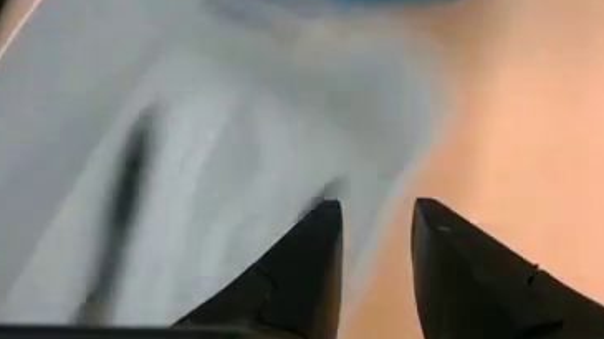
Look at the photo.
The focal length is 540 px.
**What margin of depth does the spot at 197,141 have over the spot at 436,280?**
16.1 cm

